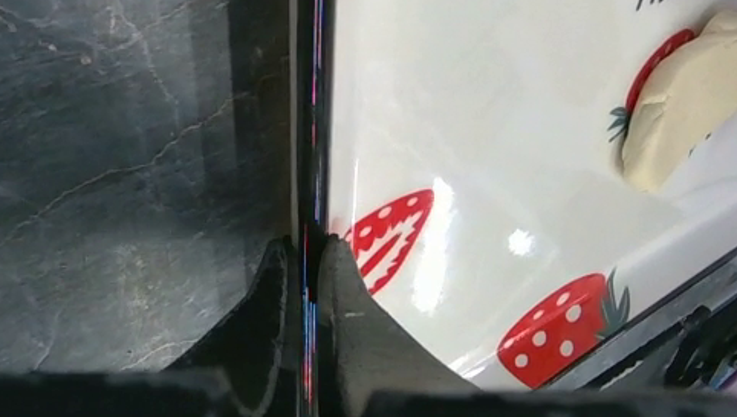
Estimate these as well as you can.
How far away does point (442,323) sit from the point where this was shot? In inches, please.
About 8.9 inches.
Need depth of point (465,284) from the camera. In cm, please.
About 22.4 centimeters.
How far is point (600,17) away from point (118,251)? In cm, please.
About 14.5 centimeters.
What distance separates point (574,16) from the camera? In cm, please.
About 18.2 centimeters.
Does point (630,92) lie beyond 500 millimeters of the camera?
No.
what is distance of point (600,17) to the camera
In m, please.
About 0.190 meters.
